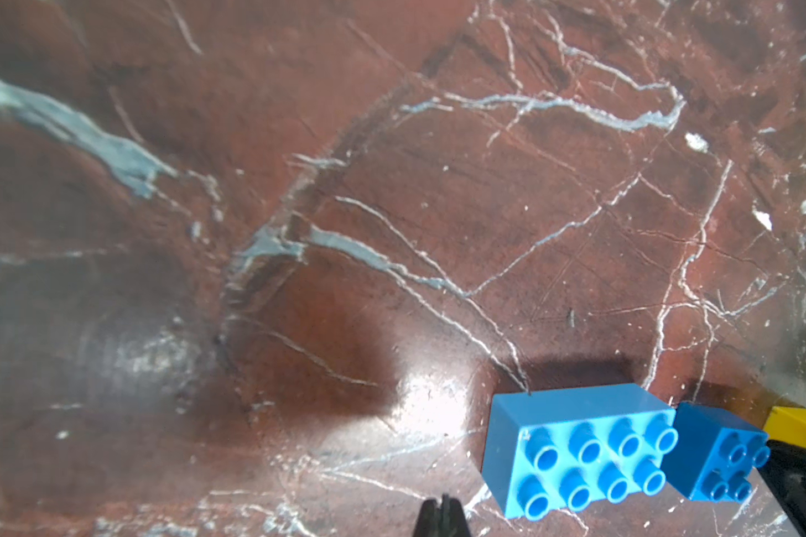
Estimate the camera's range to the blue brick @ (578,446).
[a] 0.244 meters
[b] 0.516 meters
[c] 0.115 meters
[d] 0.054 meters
[c] 0.115 meters
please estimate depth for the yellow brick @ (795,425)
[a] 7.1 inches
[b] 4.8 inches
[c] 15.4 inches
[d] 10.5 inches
[a] 7.1 inches
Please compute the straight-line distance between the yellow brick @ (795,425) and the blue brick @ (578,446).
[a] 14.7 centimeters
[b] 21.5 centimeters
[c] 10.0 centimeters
[a] 14.7 centimeters
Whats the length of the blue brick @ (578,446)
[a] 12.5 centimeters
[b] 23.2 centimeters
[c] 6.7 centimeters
[c] 6.7 centimeters
